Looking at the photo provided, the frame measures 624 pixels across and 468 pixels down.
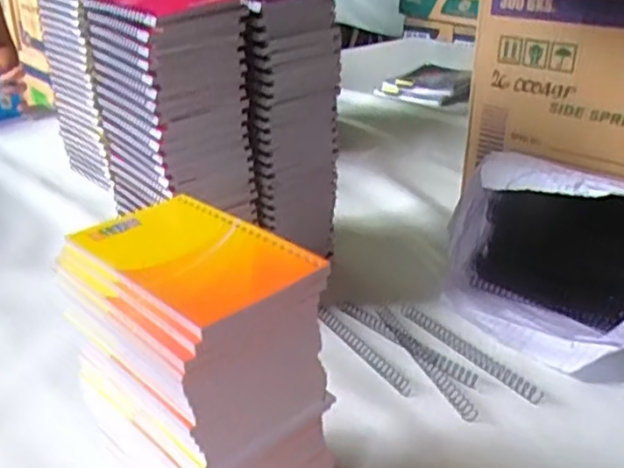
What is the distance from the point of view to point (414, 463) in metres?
0.455

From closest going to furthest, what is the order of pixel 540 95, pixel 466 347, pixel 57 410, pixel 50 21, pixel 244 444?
pixel 244 444 → pixel 57 410 → pixel 466 347 → pixel 540 95 → pixel 50 21

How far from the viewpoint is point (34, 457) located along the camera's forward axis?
454 millimetres

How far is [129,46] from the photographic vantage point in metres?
0.505

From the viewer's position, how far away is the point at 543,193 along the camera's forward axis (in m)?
0.551

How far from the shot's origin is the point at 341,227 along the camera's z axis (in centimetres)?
74.6

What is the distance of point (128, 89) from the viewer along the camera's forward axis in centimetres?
54.2

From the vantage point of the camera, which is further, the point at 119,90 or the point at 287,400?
the point at 119,90

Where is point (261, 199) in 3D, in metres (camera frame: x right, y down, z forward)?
(-0.047, -0.033, 0.615)

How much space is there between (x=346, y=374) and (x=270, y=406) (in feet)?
0.699

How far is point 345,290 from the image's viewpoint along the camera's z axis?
700 mm

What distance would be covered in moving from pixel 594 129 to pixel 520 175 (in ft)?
0.370

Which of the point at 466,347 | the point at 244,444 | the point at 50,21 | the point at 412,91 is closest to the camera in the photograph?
the point at 244,444

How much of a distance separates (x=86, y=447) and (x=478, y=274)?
1.285 feet

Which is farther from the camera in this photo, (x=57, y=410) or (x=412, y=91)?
(x=412, y=91)

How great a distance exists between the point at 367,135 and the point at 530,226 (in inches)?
19.90

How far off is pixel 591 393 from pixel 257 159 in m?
0.341

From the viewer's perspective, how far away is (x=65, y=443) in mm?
459

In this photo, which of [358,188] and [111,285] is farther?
[358,188]

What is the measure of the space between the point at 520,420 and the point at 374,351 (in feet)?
0.419

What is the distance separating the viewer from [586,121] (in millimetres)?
619

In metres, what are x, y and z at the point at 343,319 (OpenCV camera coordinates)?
(0.029, 0.078, 0.599)

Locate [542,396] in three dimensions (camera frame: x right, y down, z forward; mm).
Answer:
(177, 125, 501)
